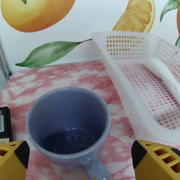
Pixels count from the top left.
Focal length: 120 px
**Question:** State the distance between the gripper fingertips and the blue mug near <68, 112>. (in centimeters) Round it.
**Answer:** 8 centimeters away.

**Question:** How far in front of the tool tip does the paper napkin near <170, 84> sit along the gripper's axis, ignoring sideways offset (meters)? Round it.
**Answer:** Around 0.13 meters forward.

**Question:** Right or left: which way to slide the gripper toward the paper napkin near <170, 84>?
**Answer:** I'd say right.

